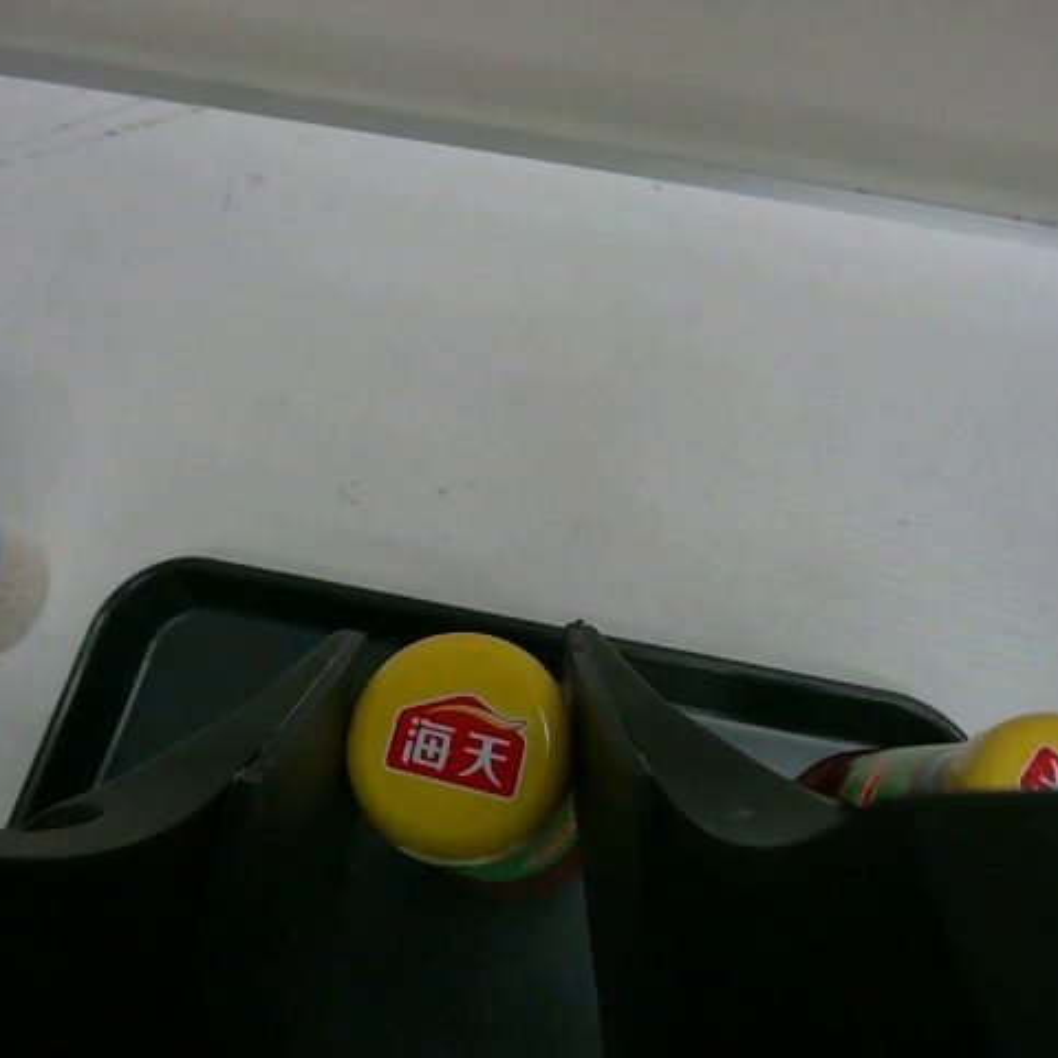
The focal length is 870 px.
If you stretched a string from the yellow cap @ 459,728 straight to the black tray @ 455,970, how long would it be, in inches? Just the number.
8.8

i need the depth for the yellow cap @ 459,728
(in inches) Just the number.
4.7

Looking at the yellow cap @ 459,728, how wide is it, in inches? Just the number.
1.2

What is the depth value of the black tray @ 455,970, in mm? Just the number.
305

